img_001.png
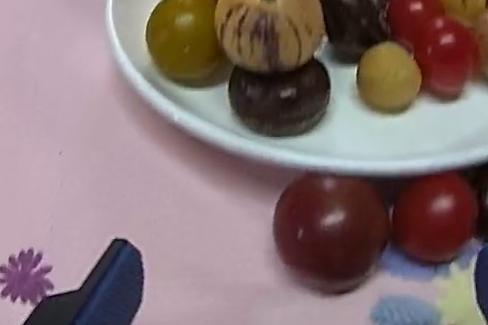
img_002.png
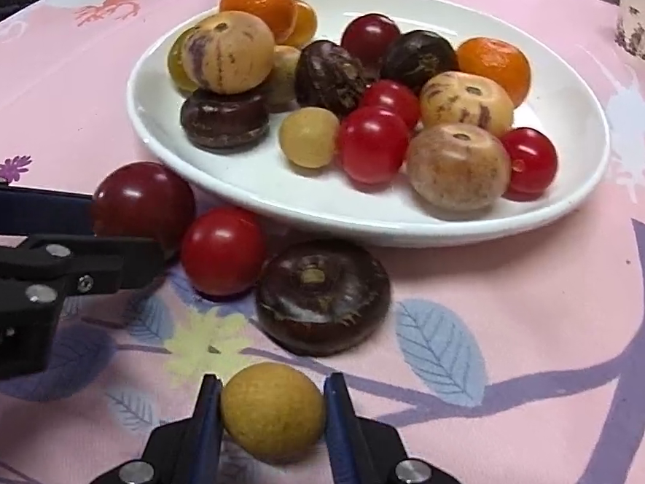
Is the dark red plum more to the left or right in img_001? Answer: right
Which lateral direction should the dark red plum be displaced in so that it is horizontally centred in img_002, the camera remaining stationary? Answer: right
